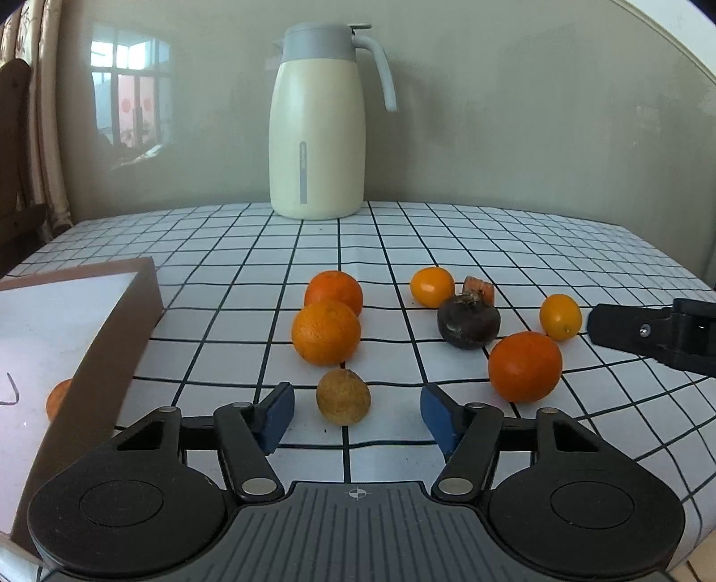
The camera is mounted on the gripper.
Question: If the camera were focused on the cream thermos jug, would switching to the small round orange fruit at pixel column 326, row 328 mean focusing farther away?
Answer: no

Question: Relative to the cream thermos jug, does the small round orange fruit at pixel column 326, row 328 belong to the foreground or the background of the shot?
Answer: the foreground

Question: Is the brown cardboard box at pixel column 85, row 419 farther from the left or right edge of the photo?
Answer: right

